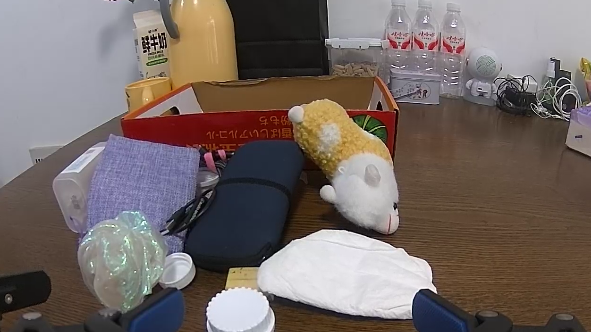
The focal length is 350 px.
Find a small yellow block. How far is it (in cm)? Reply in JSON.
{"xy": [242, 277], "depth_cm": 22.6}
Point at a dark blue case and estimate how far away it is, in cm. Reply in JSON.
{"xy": [247, 203], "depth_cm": 26.2}
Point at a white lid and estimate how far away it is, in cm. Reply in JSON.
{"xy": [240, 319], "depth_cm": 19.1}
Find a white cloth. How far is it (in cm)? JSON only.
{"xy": [346, 281], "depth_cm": 21.7}
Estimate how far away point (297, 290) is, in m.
0.207
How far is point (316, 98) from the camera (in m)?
0.566
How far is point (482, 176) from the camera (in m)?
0.373
